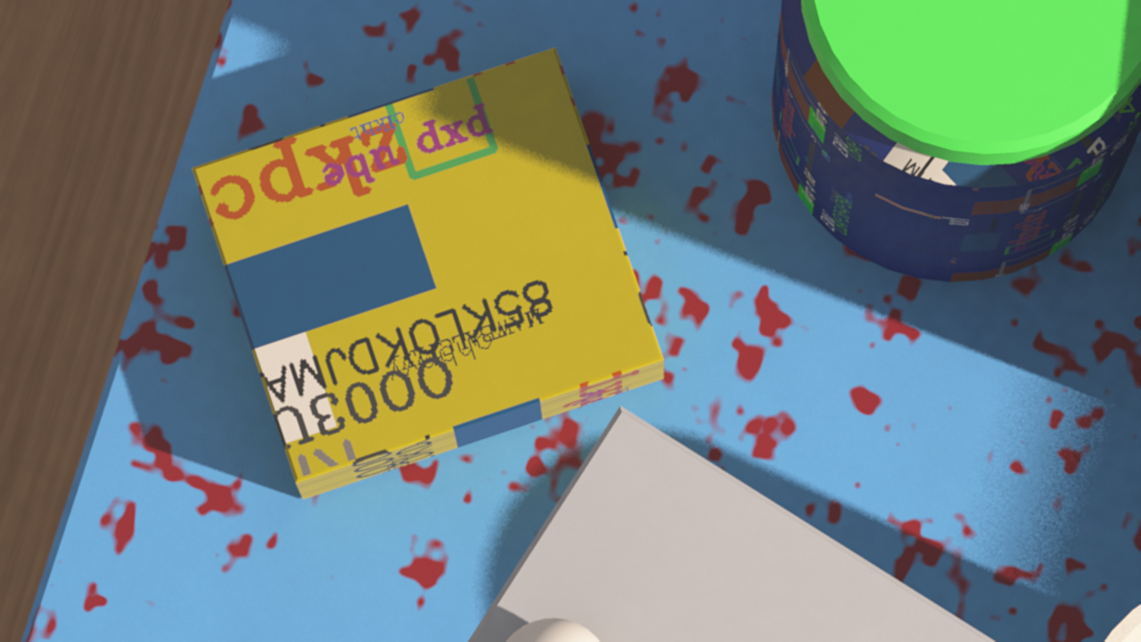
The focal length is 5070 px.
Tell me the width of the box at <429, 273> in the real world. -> Approximately 8.8 cm.
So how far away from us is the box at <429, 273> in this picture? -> Approximately 116.0 cm.
